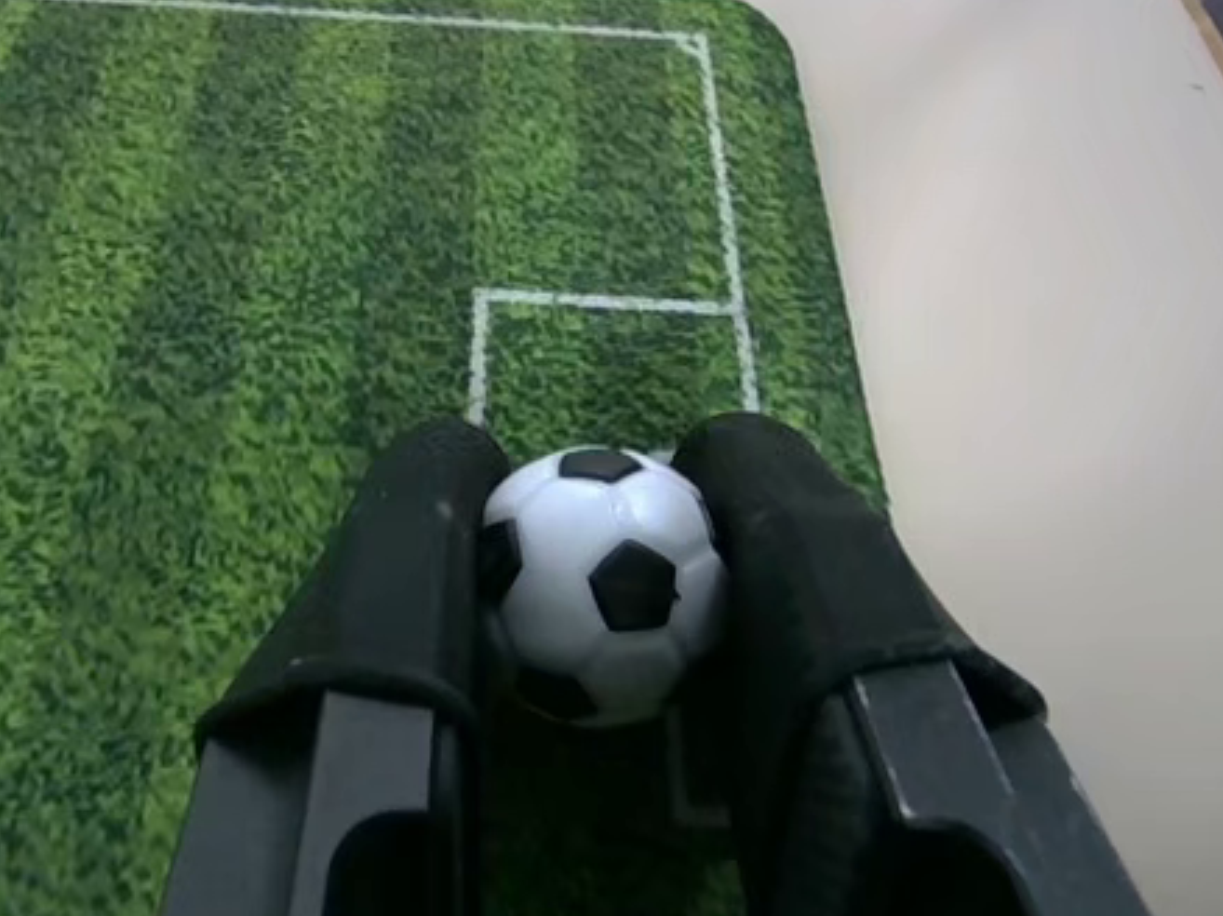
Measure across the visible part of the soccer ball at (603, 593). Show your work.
Real size ≈ 2.0 cm
Edge pixels: (603, 451), (603, 724)
Size in pixels = 724 - 451 = 273 px
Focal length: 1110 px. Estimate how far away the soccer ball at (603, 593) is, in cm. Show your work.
Depth = focal length × real size / size in pixels = 1110 × 2.0 / 273 = 8.1 cm
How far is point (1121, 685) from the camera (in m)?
0.10
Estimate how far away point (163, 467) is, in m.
0.11
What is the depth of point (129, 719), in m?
0.10
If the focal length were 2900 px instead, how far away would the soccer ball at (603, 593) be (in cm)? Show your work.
Depth = focal length × real size / size in pixels = 2900 × 2.0 / 273 = 21.2 cm
